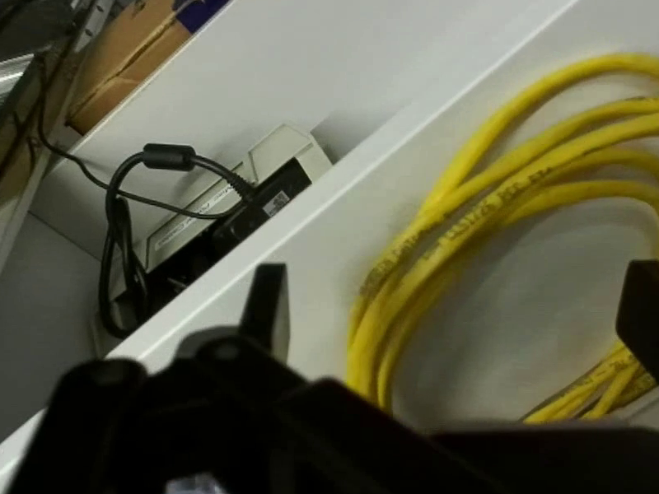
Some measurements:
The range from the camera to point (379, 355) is 20cm.
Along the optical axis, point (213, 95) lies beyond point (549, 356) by 24cm.
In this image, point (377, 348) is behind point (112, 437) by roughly 11cm.
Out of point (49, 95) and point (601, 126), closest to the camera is point (601, 126).
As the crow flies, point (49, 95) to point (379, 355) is 45cm.
